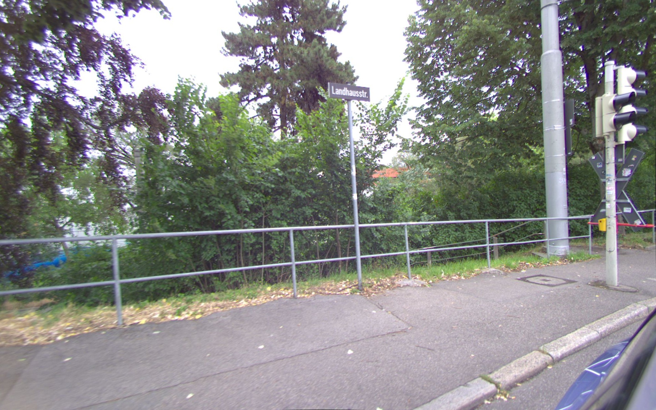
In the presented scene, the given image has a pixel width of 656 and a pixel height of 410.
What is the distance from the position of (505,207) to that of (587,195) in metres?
2.46

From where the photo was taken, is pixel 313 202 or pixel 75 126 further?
pixel 75 126

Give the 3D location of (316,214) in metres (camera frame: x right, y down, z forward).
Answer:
(-0.16, 0.29, 7.58)

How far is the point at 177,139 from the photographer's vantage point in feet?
21.7

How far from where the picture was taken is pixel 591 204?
36.5 ft

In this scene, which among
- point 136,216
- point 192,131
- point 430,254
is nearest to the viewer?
point 136,216

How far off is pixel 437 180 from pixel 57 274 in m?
10.3

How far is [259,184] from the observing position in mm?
6014

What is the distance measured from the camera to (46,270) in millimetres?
7046

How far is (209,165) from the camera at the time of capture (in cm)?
603

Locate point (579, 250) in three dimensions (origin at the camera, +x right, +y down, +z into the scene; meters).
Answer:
(6.37, 1.18, 8.45)

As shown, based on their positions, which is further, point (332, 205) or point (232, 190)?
point (332, 205)

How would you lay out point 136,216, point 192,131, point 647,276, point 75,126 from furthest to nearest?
1. point 75,126
2. point 647,276
3. point 192,131
4. point 136,216

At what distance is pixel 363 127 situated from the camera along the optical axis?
265 inches

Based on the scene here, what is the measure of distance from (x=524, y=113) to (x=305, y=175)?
27.3 ft

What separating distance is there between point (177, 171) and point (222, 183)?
0.86 metres

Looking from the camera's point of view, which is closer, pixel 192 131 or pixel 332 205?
pixel 192 131

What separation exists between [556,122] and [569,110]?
46cm

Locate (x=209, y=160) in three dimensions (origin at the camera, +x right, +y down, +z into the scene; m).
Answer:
(-2.10, -0.72, 6.26)

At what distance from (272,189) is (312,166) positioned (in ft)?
4.14

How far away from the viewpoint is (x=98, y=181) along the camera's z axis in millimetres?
10608

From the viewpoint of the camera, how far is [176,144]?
6.71 m

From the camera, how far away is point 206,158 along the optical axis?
6114 mm
